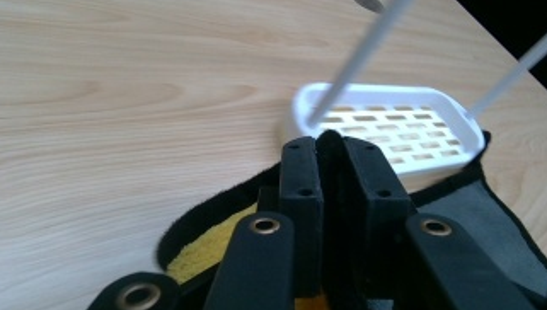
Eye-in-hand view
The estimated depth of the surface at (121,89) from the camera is 200 millimeters.
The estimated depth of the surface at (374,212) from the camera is 75 millimeters.
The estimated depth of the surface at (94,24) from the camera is 222 millimeters.
